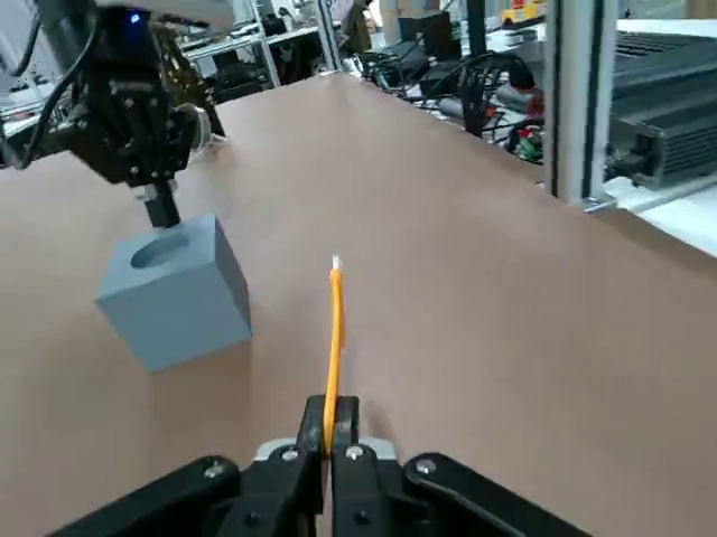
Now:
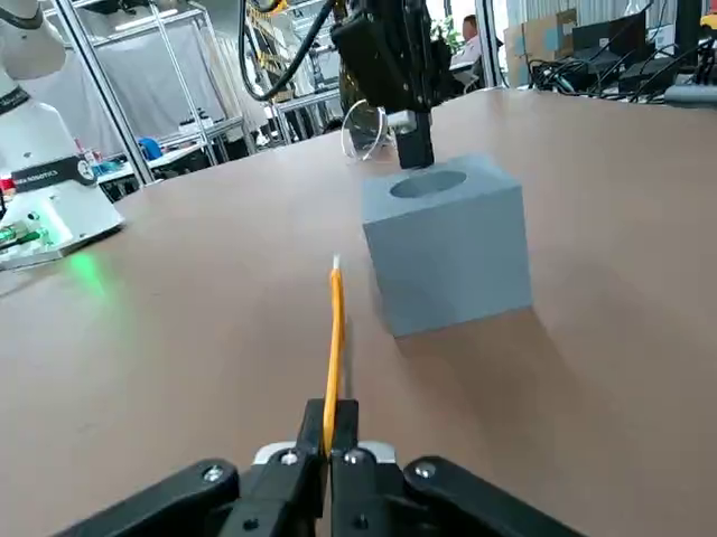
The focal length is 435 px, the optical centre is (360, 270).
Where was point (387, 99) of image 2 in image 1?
[120, 177]
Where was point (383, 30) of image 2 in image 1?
[103, 128]
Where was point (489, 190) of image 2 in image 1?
[190, 266]
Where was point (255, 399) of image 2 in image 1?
[25, 443]
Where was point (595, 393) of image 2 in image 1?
[257, 410]
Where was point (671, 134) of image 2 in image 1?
[423, 153]
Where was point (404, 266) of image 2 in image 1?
[138, 324]
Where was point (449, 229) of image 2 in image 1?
[166, 296]
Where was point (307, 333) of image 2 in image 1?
[84, 373]
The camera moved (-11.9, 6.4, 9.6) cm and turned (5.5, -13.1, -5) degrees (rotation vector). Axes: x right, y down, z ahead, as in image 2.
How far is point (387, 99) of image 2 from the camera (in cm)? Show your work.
Same point in image 1: (120, 177)
Lens distortion: small
Corrected for the turn = (120, 177) rotated by (-5.5, 13.1, 5) degrees = (246, 212)
Shift in x = 246 - 387 = -141 px
Pixels from centre = 246 - 360 = -114 px
Depth = (focal length * move right - pixels from centre * move ahead) / shift = (435 * (-11.9) - (-114) * 9.6) / (-141) = (-5176.5 - (-1094.4)) / (-141) = -4082.1 / (-141) = 29.0 cm
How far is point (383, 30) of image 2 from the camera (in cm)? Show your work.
Same point in image 1: (103, 128)
Lens distortion: small
Corrected for the turn = (103, 128) rotated by (-5.5, 13.1, 5) degrees = (237, 169)
Shift in x = 237 - 383 = -146 px
Pixels from centre = 237 - 360 = -123 px
Depth = (focal length * move right - pixels from centre * move ahead) / shift = (435 * (-11.9) - (-123) * 9.6) / (-146) = (-5176.5 - (-1180.8)) / (-146) = -3995.7 / (-146) = 27.4 cm
